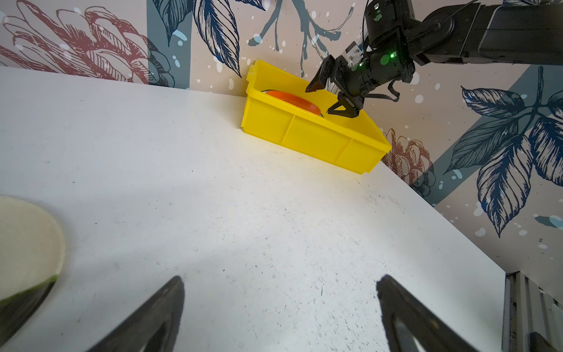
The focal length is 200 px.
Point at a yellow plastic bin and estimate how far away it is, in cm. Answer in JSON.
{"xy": [347, 142], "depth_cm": 46.3}
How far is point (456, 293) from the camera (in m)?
0.355
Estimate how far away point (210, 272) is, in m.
0.220
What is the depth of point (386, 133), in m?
0.701
